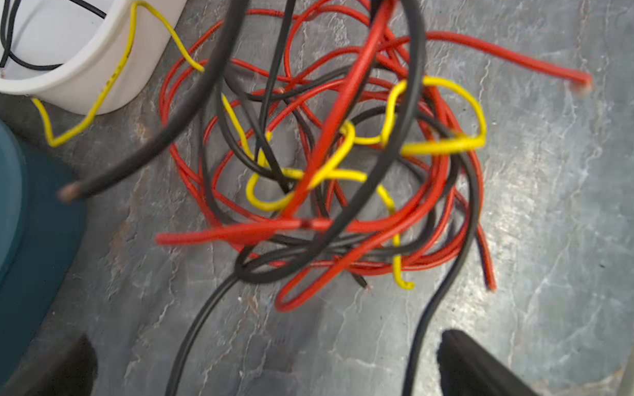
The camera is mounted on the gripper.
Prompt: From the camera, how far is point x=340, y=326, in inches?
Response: 7.5 inches.

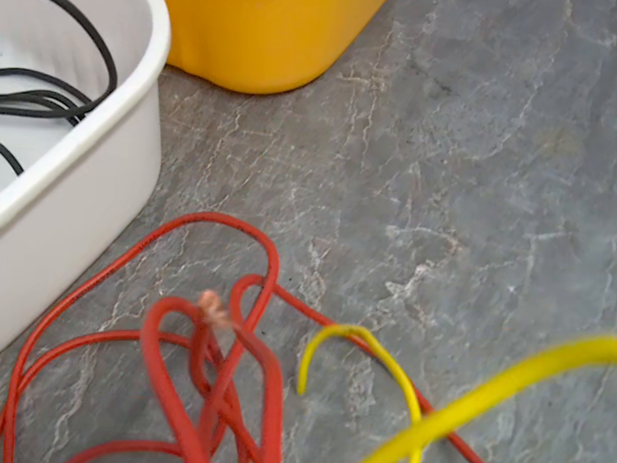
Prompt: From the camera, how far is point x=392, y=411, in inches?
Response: 7.1 inches.

